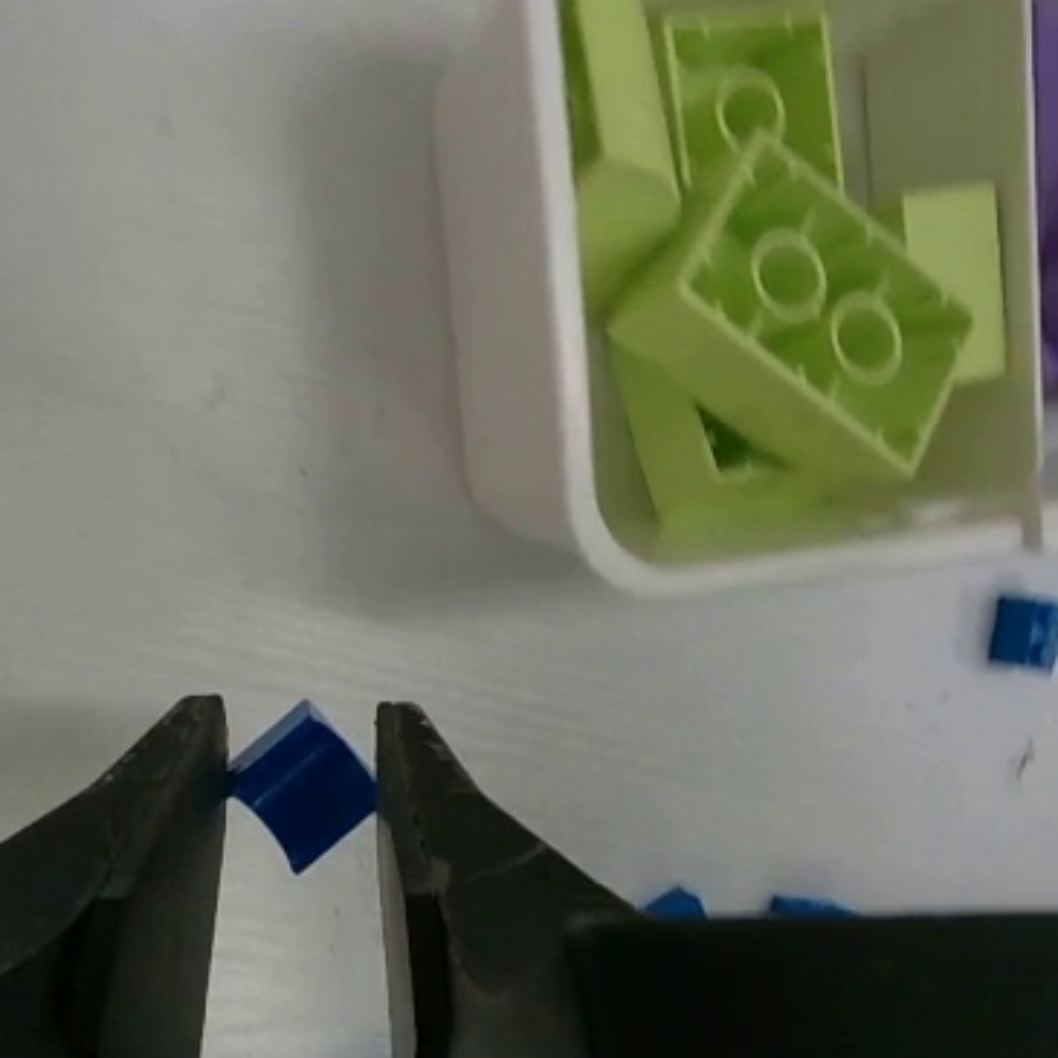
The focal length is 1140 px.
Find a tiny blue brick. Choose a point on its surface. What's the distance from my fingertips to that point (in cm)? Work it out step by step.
Where the fingertips would meet: at (318, 725), depth ≈ 14.9 cm
Tiny blue brick: at (308, 786), depth ≈ 15.4 cm
Forward = object depth − fingertip depth = 15.4 − 14.9 = 0.5 cm
Right of the fingertips ≈ -0.2 cm
Down from the fingertips ≈ 0.9 cm
Distance = √(forward² + right² + down²) = √(0.5² + (-0.2)² + 0.9²) = 1.0 cm
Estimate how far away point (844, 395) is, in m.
0.173
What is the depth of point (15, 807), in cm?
18.9
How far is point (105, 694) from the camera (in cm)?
19.2
